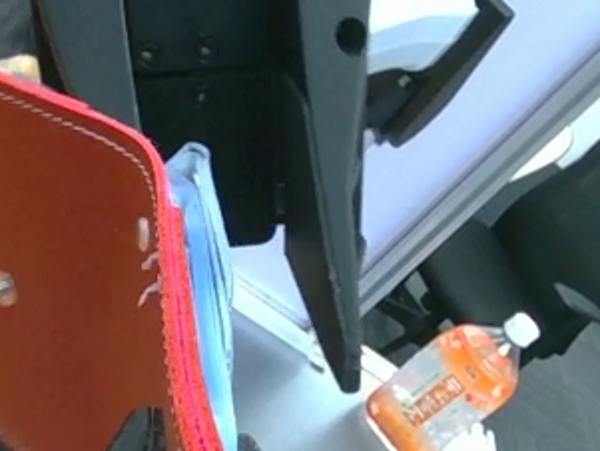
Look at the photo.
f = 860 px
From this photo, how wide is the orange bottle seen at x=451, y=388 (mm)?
94 millimeters or so.
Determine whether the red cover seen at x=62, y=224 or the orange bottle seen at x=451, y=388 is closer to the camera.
The red cover is closer.
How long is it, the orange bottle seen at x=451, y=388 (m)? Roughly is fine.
close to 0.20 meters
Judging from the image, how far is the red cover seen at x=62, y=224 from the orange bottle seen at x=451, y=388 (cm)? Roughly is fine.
Somewhere around 78 centimeters.
